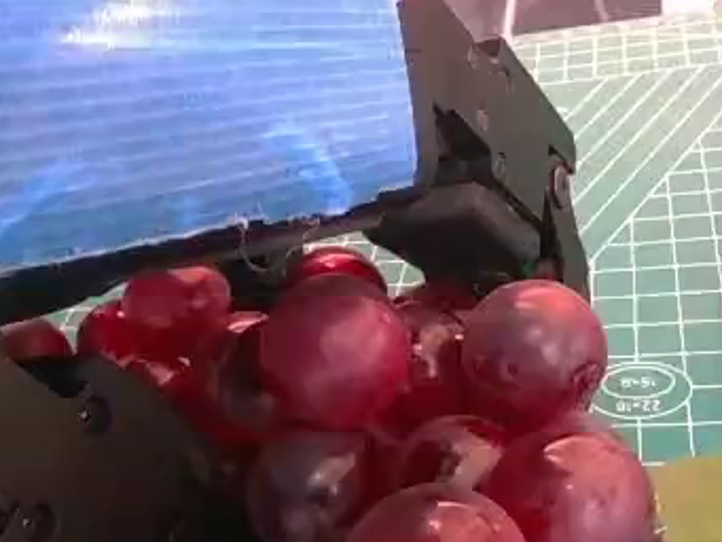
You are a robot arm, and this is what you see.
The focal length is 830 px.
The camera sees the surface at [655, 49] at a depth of 286 millimetres.
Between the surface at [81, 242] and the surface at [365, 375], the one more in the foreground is the surface at [81, 242].
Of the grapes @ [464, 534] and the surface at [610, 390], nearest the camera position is the grapes @ [464, 534].
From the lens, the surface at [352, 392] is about 97 millimetres away.
